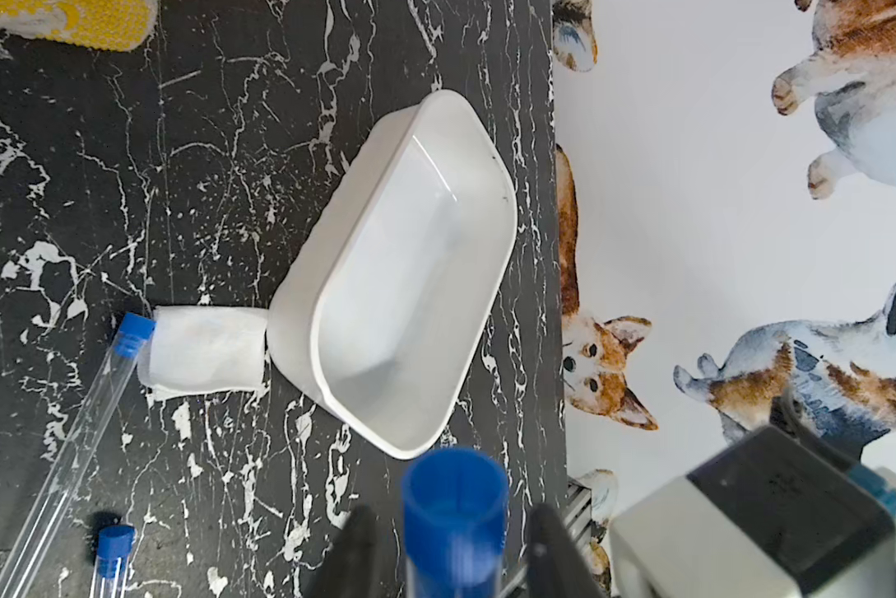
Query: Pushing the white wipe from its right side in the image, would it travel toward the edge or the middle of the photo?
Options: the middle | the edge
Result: the edge
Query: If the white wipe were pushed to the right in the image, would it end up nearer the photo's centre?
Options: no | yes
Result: yes
